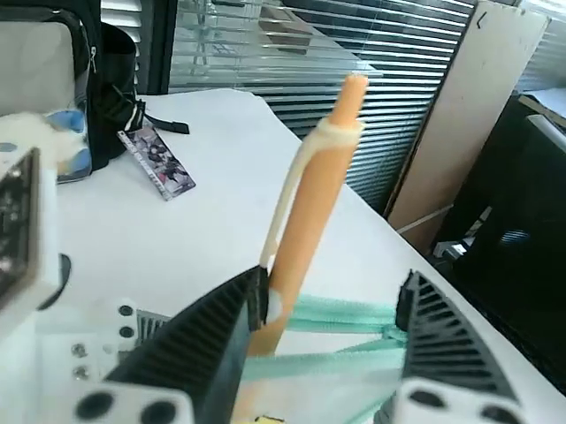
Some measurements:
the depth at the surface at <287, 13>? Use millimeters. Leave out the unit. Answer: 707
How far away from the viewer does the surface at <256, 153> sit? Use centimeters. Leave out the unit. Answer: 59.7
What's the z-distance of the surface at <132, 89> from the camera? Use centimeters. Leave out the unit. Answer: 47.0
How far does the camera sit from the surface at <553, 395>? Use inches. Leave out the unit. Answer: 16.4
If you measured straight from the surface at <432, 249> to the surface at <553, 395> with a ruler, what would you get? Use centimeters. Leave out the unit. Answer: 112.9
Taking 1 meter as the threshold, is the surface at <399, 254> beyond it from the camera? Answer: No
